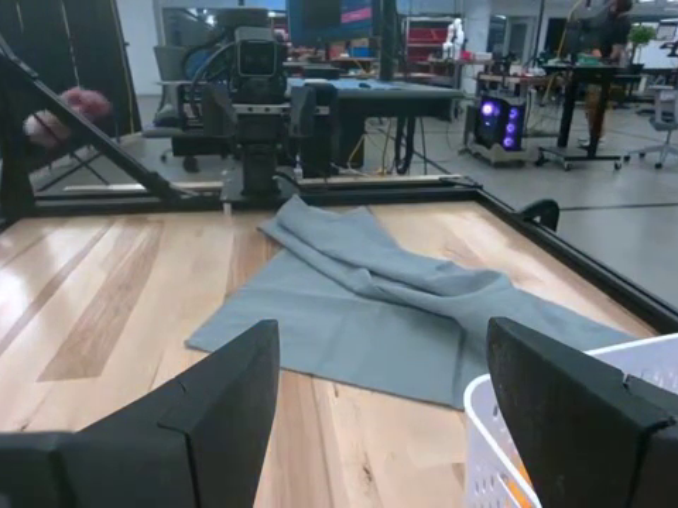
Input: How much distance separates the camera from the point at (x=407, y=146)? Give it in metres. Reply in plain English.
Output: 1.562 metres, roughly.
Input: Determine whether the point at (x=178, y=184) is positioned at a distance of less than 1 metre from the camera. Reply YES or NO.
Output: YES
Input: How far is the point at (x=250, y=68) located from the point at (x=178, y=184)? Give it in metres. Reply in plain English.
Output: I get 0.335 metres.
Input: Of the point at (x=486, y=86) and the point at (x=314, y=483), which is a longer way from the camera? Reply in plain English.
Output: The point at (x=486, y=86) is further.
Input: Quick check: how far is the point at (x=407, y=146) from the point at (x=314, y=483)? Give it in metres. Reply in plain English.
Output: roughly 1.409 metres
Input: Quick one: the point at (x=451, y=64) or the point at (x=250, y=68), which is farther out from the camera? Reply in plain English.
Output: Probably the point at (x=451, y=64).
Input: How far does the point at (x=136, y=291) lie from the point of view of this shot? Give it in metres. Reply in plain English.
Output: Somewhere near 0.484 metres.
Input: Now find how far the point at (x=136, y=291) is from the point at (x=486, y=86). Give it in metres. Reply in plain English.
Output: 5.609 metres or so.
